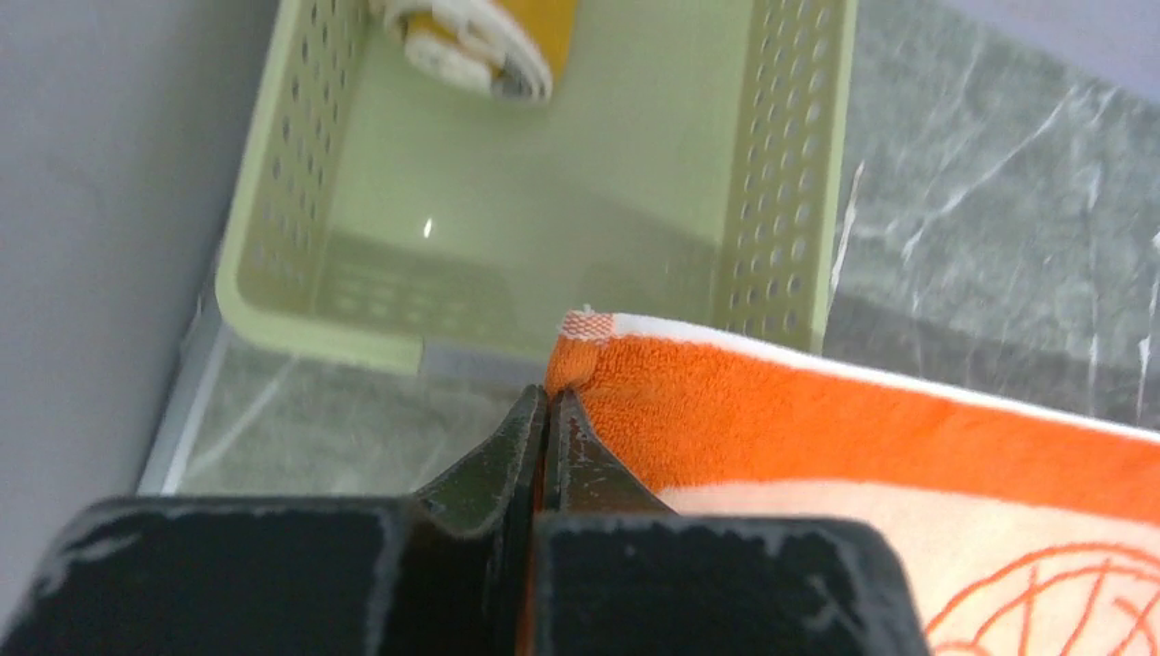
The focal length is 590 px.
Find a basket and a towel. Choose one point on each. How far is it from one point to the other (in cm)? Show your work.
Basket: at (449, 215), depth ≈ 27.6 cm
Towel: at (489, 44), depth ≈ 24.2 cm
Difference across the image ≈ 6.8 cm
Depth difference = 27.6 − 24.2 = 3.4 cm
Distance = √(difference across the image² + depth difference²) = √(6.8² + 3.4²) = 7.6 cm
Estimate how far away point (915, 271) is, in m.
0.334
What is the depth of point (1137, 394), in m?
0.360
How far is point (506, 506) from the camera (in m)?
0.076
